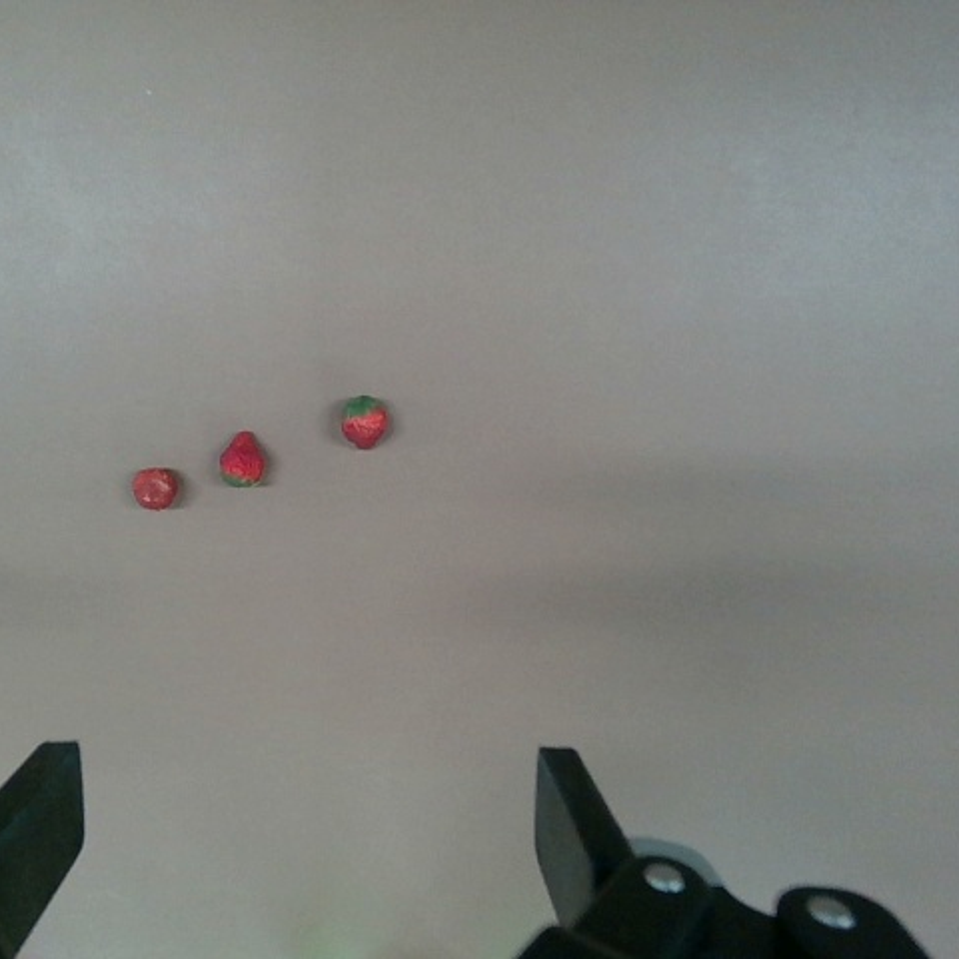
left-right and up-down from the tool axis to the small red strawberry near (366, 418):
right by 0.5 in / up by 2.4 in
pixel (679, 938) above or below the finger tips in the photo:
below
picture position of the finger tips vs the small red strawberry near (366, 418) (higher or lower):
lower
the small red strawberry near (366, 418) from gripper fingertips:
15.3 in
